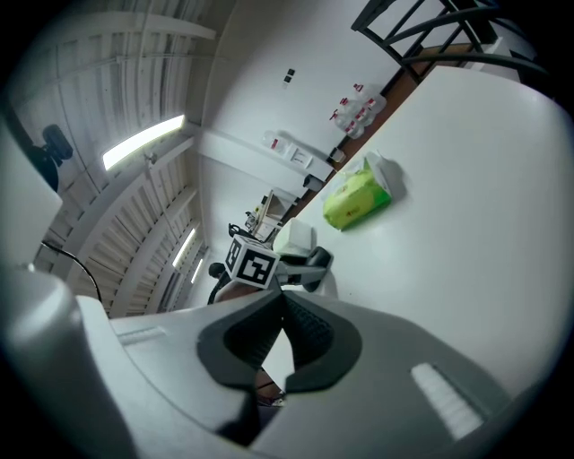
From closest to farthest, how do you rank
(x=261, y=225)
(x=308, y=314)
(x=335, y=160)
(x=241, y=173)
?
(x=308, y=314) < (x=335, y=160) < (x=241, y=173) < (x=261, y=225)

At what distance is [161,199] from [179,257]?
2.470 meters

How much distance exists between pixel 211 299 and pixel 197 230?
535.8cm

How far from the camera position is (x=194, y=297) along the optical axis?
13.164ft

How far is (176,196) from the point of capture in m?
2.998

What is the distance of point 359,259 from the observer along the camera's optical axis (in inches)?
8.82

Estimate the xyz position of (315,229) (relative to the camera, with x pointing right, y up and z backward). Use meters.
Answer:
(0.089, -0.010, -0.418)

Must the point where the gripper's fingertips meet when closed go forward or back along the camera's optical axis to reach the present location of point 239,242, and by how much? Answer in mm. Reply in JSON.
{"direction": "forward", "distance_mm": 117}

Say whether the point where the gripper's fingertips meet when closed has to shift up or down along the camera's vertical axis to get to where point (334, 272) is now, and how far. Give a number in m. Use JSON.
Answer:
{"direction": "down", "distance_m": 0.043}

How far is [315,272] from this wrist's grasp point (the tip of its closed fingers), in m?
0.176

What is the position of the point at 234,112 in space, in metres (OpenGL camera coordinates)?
(-0.926, 2.008, -1.900)

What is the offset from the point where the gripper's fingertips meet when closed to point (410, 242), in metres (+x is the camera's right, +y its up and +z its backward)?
(0.178, 0.030, -0.043)

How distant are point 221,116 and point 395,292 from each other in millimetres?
3087

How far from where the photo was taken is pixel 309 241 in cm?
40.1

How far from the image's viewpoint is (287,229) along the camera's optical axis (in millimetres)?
412

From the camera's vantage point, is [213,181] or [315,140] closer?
[315,140]

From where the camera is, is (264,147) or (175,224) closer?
(264,147)

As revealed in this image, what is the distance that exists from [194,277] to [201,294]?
2.236ft

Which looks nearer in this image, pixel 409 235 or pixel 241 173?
pixel 409 235

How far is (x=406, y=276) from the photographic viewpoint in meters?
0.137

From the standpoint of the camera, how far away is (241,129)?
2122 mm

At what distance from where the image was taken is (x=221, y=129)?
7.019 ft

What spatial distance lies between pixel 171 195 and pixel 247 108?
2.741 m

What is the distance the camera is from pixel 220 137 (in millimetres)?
2160

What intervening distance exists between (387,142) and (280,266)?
0.365 m

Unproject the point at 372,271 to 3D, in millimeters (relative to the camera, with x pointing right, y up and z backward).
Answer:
(137, -72, -189)

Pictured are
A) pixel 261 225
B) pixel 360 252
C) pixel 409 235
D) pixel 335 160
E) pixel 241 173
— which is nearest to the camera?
pixel 409 235
